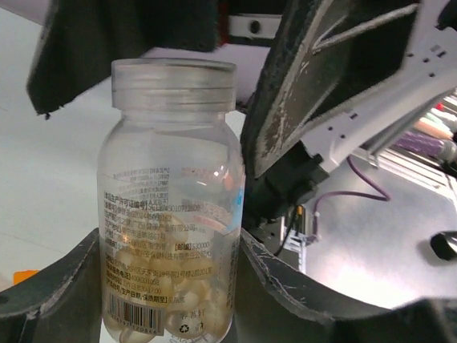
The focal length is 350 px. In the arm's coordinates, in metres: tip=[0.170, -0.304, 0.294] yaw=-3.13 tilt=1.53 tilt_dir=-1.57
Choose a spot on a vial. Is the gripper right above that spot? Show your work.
Vial: at (171, 174)
Spot straight below the gripper: (173, 236)
Gap right in the image ≈ -0.015 m
Gap up in the image ≈ -0.012 m (measured in the arm's xy plane; from this camera angle, the point appears above the landing spot)
Image right, in the arm's axes = (cos(yaw), sin(yaw)) = (cos(-3.13), sin(-3.13)) = (-1.000, -0.012)
Image up, in the arm's axes = (-sin(yaw), cos(yaw)) = (0.012, -1.000)
Move = gap right * image right + gap up * image up = -0.015 * (-1.000, -0.012) + (-0.012) * (0.012, -1.000) = (0.015, 0.012) m
Target = tip + move = (0.170, -0.304) + (0.015, 0.012) = (0.185, -0.292) m
Distance to move = sqrt(0.015^2 + 0.012^2) = 0.019 m
Lined up (within 0.02 m)? 0.019 < 0.02, so yes
